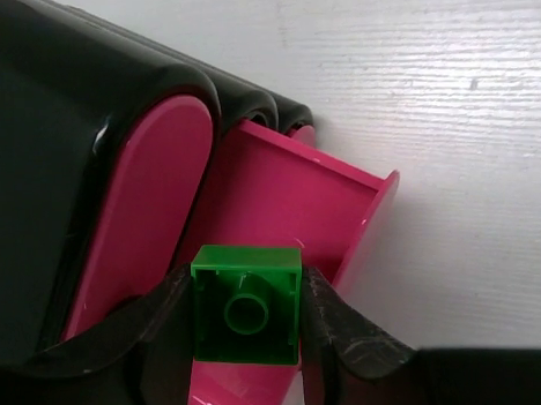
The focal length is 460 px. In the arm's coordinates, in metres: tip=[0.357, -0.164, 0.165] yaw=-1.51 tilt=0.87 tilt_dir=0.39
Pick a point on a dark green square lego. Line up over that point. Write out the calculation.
Dark green square lego: pixel (246, 286)
Going straight down, the gripper lands at: (249, 275)
Offset right in the picture ≈ 0.009 m
Offset up in the picture ≈ 0.001 m
Picture right, in the arm's axes = (cos(yaw), sin(yaw)) = (cos(-1.51), sin(-1.51)) = (0.061, -0.998)
Picture up, in the arm's axes = (-sin(yaw), cos(yaw)) = (0.998, 0.061)
Move = offset right · picture right + offset up · picture up = 0.009 · (0.061, -0.998) + 0.001 · (0.998, 0.061) = (0.002, -0.009) m
Target = tip + move = (0.357, -0.164) + (0.002, -0.009) = (0.359, -0.173) m
Length of the move = √(0.002² + (-0.009)²) = 0.009 m
Lined up already (within 0.02 m)? 0.009 < 0.02, so yes
